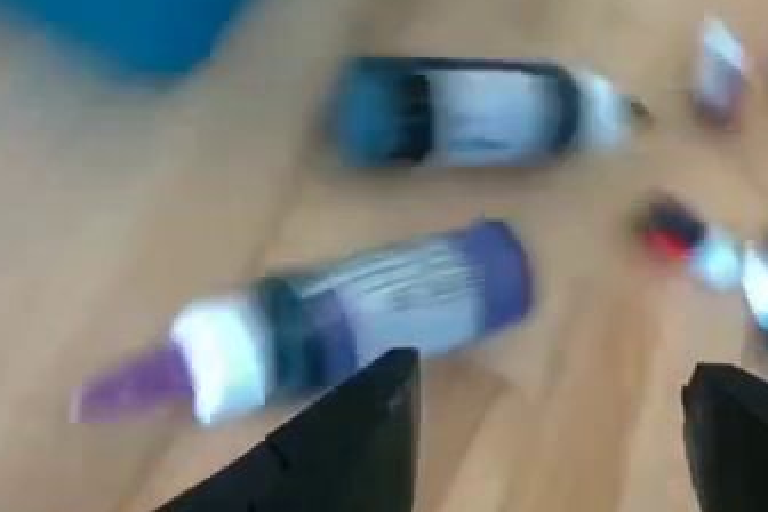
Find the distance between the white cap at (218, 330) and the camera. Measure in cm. ~16.7 cm
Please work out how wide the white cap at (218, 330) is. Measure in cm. ~1.8 cm
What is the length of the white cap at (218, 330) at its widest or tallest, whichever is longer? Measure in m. ~0.028 m
